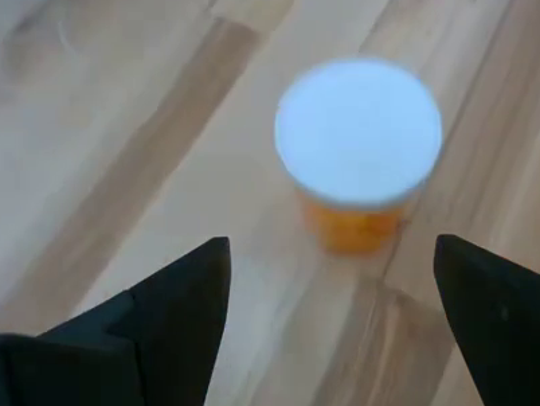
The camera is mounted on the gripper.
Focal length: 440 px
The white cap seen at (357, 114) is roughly 46 mm across.
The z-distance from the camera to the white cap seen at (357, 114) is 123 mm.
